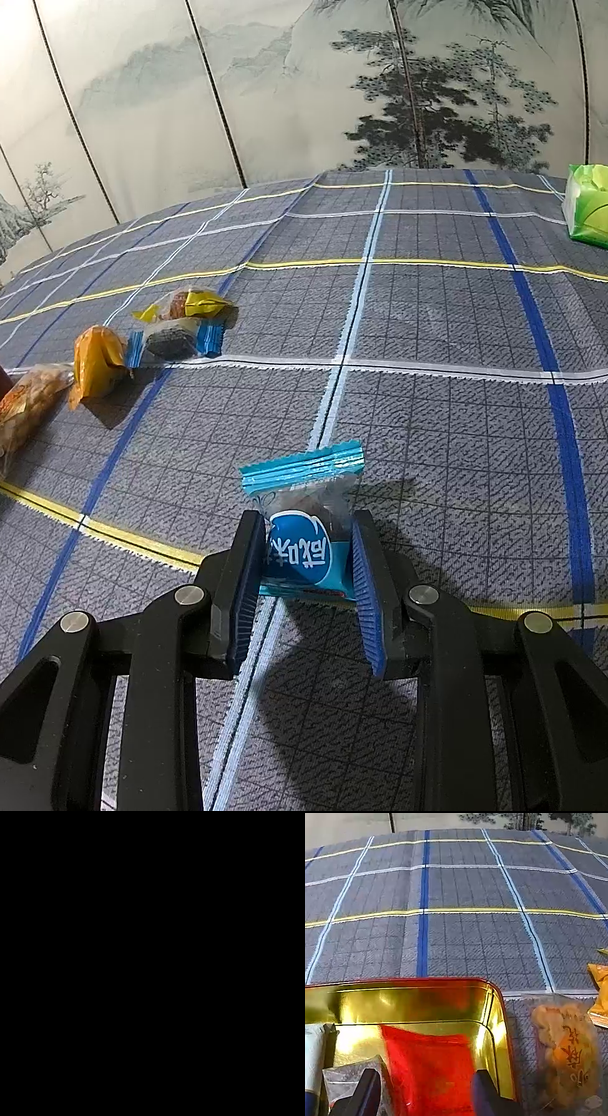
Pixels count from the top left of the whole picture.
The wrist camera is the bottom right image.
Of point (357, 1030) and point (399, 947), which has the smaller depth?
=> point (357, 1030)
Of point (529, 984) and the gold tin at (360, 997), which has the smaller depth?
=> the gold tin at (360, 997)
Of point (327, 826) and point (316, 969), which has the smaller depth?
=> point (316, 969)
